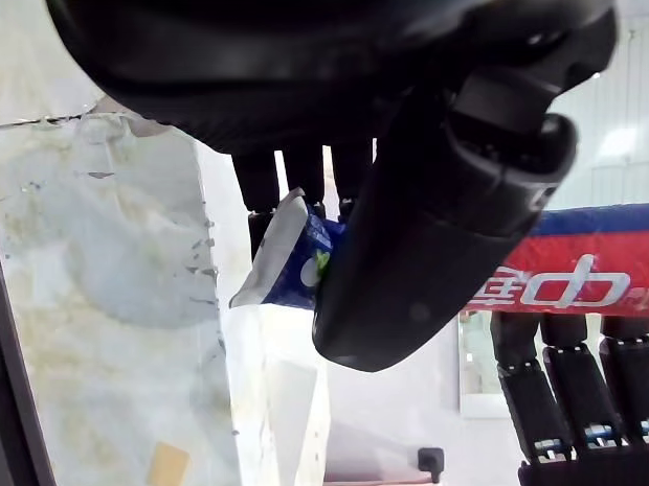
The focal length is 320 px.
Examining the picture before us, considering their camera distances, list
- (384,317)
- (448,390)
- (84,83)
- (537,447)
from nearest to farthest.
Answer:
(384,317) → (537,447) → (84,83) → (448,390)

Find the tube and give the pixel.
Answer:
(575,293)

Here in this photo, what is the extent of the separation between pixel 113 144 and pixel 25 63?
66mm

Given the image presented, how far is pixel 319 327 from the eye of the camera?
77mm

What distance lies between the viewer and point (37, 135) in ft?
0.58

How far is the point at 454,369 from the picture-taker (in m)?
0.64

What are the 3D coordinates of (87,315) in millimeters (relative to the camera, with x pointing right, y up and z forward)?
(-131, -40, 179)

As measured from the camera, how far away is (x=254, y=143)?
77 millimetres

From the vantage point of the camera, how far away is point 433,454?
0.65m

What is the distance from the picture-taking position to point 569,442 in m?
0.12

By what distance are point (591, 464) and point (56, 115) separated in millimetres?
300

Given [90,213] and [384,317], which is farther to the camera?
[90,213]

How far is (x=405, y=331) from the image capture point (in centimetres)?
6.6

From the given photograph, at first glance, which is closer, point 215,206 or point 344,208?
point 344,208

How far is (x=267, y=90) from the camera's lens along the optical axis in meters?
0.05

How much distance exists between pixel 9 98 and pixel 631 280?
0.28 metres

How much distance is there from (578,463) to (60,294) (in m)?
0.26

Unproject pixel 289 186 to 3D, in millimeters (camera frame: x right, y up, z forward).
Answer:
(-14, 23, 130)
